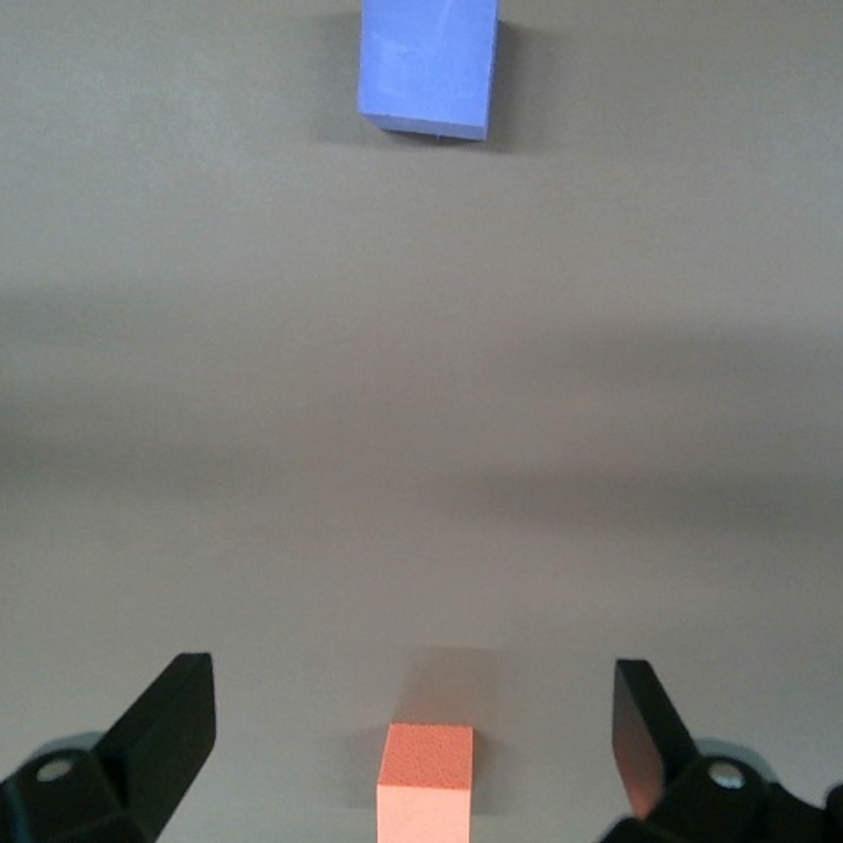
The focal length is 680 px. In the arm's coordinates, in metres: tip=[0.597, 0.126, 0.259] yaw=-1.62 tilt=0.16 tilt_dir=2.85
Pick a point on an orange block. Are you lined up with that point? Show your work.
Orange block: at (425, 782)
Spot straight below the gripper: (458, 406)
Gap right in the picture ≈ -0.023 m
Gap up in the picture ≈ -0.243 m
Picture right, in the arm's axes = (cos(yaw), sin(yaw)) = (cos(-1.62), sin(-1.62)) = (-0.049, -0.999)
Picture up, in the arm's axes = (-sin(yaw), cos(yaw)) = (0.999, -0.049)
Move = gap right * picture right + gap up * picture up = -0.023 * (-0.049, -0.999) + (-0.243) * (0.999, -0.049) = (-0.242, 0.035) m
New position = tip + move = (0.597, 0.126) + (-0.242, 0.035) = (0.355, 0.161) m
Distance to move = sqrt((-0.242)^2 + 0.035^2) = 0.245 m
Lined up (within 0.02 m)? 0.245 >= 0.02, so no
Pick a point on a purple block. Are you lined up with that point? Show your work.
Purple block: at (429, 67)
Spot straight below the gripper: (458, 406)
Gap right in the picture ≈ -0.010 m
Gap up in the picture ≈ 0.176 m
Picture right, in the arm's axes = (cos(yaw), sin(yaw)) = (cos(-1.62), sin(-1.62)) = (-0.049, -0.999)
Picture up, in the arm's axes = (-sin(yaw), cos(yaw)) = (0.999, -0.049)
Move = gap right * picture right + gap up * picture up = -0.010 * (-0.049, -0.999) + 0.176 * (0.999, -0.049) = (0.176, 0.001) m
New position = tip + move = (0.597, 0.126) + (0.176, 0.001) = (0.773, 0.127) m
Distance to move = sqrt(0.176^2 + 0.001^2) = 0.176 m
Lined up (within 0.02 m)? 0.176 >= 0.02, so no
